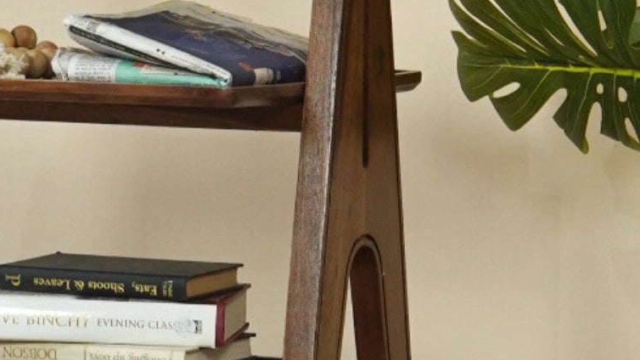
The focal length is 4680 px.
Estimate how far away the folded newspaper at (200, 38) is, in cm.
483.5
